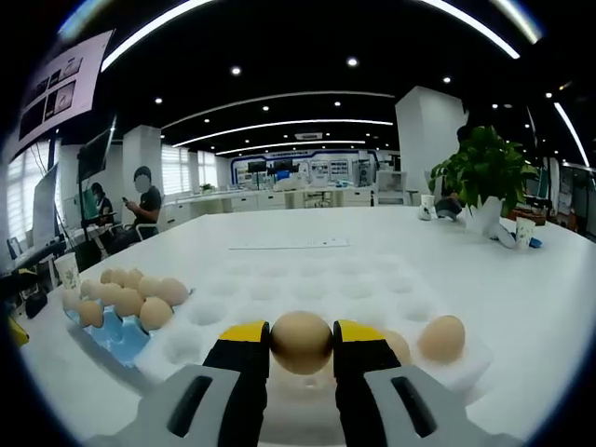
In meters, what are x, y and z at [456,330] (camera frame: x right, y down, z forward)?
(0.115, 0.073, 0.097)

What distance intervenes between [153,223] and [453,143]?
14.807ft

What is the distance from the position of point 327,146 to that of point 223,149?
321.2 cm

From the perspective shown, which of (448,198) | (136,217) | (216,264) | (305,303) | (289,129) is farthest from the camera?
(289,129)

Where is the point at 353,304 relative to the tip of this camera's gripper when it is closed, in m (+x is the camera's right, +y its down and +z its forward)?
(0.042, 0.020, 0.059)

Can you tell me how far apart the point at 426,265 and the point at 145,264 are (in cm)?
62.8

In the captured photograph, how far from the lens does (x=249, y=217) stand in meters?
0.891

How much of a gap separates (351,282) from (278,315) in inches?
4.03

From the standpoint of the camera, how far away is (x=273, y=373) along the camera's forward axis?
0.108 m

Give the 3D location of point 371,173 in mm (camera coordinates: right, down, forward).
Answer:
(1215, -1001, 3180)

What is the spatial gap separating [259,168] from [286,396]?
576.4 cm

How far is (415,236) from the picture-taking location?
480 mm

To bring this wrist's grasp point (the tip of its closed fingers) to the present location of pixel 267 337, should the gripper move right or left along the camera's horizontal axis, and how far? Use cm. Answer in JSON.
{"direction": "left", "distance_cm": 2.9}

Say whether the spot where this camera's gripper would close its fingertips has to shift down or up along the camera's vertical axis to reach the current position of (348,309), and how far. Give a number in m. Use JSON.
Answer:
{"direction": "down", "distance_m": 0.022}

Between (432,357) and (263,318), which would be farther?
(263,318)

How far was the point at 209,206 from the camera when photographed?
336.0 centimetres

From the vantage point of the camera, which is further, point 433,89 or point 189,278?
point 433,89

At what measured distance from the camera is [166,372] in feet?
0.307

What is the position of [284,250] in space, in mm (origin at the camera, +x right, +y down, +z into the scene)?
(-39, 43, 448)

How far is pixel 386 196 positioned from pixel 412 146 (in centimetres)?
136.9

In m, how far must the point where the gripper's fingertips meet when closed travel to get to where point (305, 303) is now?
0.071

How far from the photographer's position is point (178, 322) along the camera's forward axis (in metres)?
0.153

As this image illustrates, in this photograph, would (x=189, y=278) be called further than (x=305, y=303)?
Yes

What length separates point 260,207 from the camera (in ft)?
8.885

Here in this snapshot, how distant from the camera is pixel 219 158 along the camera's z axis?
5.682 meters

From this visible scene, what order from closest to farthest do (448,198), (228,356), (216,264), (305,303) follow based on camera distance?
1. (228,356)
2. (305,303)
3. (216,264)
4. (448,198)

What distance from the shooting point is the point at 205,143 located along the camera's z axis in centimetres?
517.1
